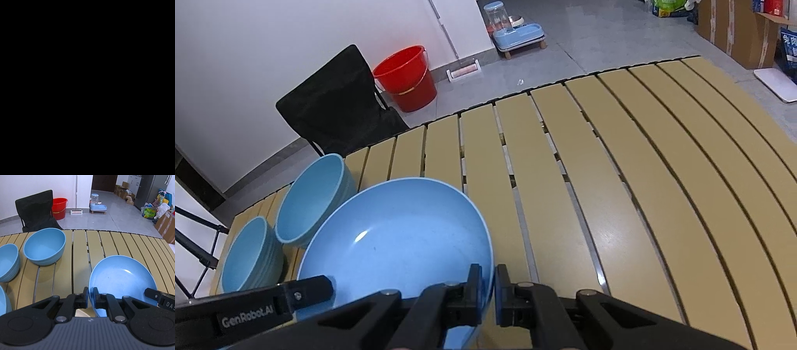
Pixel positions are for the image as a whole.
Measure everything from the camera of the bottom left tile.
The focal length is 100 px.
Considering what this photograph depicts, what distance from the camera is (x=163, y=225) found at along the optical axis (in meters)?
1.38

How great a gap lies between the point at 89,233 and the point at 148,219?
2170 millimetres

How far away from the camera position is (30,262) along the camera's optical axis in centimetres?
32.3

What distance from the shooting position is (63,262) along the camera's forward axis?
1.096ft

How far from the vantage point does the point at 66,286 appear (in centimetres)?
28.2

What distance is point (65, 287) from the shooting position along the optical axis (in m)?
0.28

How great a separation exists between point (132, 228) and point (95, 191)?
2.35 meters

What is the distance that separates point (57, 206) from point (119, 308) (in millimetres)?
1446

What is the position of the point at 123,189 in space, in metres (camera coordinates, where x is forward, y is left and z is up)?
(2.700, -1.250, 2.619)

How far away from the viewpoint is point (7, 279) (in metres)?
0.23

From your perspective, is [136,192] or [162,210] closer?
[162,210]

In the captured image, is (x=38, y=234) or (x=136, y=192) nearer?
(x=38, y=234)

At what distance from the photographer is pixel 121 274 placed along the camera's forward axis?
19.8cm

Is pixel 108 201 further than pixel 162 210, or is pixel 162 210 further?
pixel 108 201

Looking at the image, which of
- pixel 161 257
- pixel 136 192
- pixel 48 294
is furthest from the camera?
pixel 136 192

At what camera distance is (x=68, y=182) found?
3.711ft

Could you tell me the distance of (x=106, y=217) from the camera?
1.55 m

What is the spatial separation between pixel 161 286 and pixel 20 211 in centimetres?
107.7

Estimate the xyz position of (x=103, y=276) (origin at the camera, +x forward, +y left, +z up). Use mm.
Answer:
(188, -29, -27)

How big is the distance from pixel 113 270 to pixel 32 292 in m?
0.23

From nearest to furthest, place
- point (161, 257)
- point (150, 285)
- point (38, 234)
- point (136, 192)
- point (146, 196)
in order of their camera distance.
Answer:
point (150, 285) < point (38, 234) < point (161, 257) < point (146, 196) < point (136, 192)

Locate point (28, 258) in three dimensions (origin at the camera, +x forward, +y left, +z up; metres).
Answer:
(0.252, 0.168, 0.014)

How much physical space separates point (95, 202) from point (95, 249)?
1.47 m
